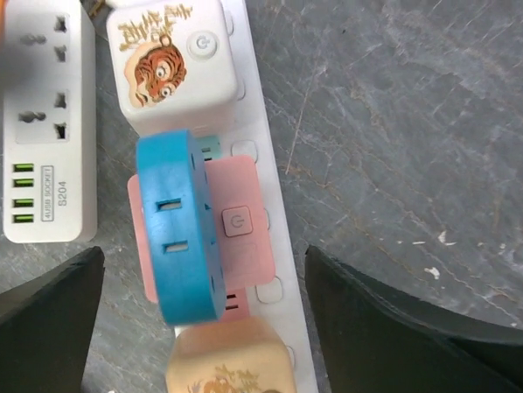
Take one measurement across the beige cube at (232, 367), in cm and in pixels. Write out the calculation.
Actual size ≈ 5.5 cm
Opposite edges: (168, 367), (292, 367)
Apparent size = 292 - 168 = 124 px
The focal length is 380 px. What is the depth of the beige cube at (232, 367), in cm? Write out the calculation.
Depth = focal length × actual size / apparent size = 380 × 5.5 / 124 = 16.9 cm
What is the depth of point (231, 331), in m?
0.189
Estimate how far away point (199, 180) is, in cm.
13.0
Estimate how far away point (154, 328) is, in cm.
25.3
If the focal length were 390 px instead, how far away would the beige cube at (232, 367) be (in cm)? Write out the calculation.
Depth = focal length × actual size / apparent size = 390 × 5.5 / 124 = 17.3 cm
